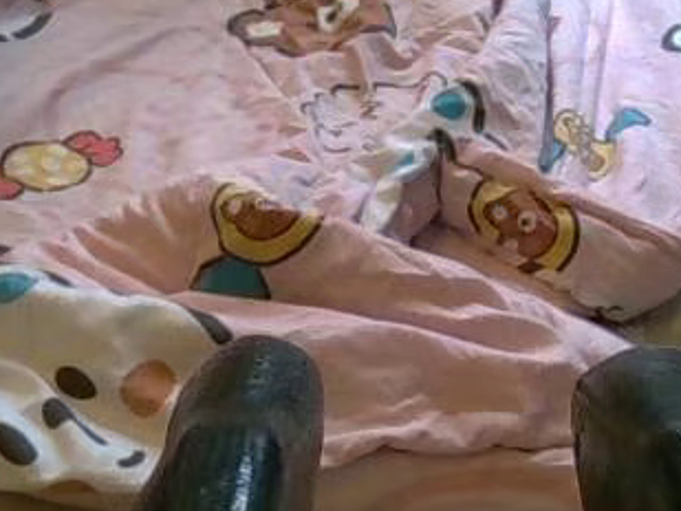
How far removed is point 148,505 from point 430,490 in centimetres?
36.7

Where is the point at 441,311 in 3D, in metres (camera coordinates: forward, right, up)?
(0.468, 0.054, -0.030)

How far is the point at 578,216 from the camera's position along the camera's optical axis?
1.799ft

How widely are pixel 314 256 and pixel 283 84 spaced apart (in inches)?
14.11

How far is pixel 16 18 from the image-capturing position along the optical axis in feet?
2.760

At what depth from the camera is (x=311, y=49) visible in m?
0.862

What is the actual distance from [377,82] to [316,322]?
39.0 cm

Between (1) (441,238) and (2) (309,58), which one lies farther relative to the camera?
(2) (309,58)

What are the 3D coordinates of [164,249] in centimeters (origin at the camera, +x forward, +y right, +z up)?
(51.1, -10.0, 0.2)

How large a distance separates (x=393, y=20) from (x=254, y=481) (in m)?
0.875

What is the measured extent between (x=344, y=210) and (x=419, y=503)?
0.187m

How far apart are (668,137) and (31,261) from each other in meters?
0.478

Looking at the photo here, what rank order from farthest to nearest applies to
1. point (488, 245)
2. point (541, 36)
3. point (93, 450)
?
point (541, 36) → point (488, 245) → point (93, 450)

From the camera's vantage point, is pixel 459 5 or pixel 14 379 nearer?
pixel 14 379

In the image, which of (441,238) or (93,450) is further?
(441,238)

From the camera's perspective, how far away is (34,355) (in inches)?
17.32

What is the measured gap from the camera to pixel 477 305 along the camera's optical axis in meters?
0.476

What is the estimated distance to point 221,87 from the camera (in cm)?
79.5

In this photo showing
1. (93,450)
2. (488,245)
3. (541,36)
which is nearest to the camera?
(93,450)

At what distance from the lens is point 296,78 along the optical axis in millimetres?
815

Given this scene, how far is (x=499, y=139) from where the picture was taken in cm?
67.3

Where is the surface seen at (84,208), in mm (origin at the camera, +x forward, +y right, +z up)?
(648, -183, 33)

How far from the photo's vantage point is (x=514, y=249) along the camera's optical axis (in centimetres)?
55.8
